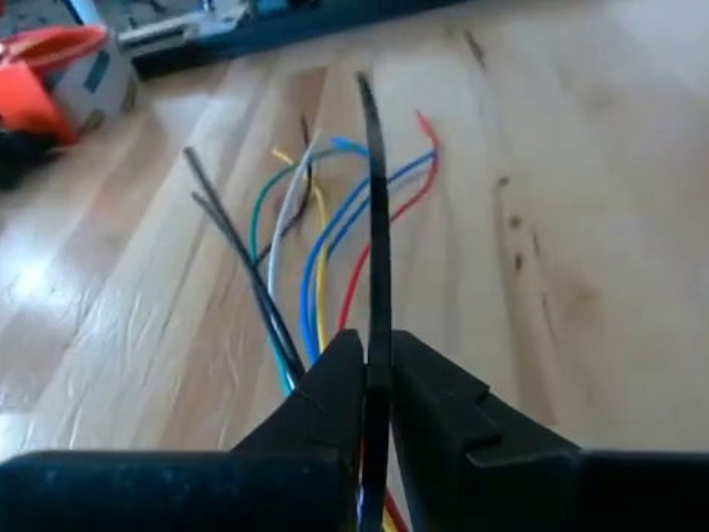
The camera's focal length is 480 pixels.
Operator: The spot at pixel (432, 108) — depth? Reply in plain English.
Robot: 10.3 in, roughly.
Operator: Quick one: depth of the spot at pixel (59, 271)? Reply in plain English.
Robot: 9.0 in.
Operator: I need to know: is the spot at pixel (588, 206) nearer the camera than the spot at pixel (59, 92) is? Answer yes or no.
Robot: Yes.
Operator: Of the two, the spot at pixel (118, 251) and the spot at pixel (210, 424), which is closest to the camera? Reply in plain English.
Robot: The spot at pixel (210, 424) is closer to the camera.
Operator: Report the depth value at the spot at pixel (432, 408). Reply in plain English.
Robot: Roughly 2.7 in from the viewpoint.
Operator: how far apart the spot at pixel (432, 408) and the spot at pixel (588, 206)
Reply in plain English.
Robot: approx 5.6 in
